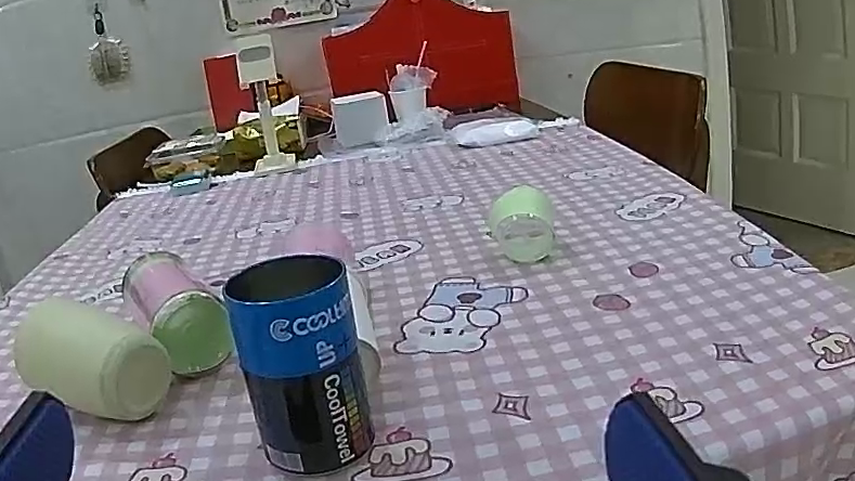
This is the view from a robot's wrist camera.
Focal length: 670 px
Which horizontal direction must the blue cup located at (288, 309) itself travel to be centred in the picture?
right
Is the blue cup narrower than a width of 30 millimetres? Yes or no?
no
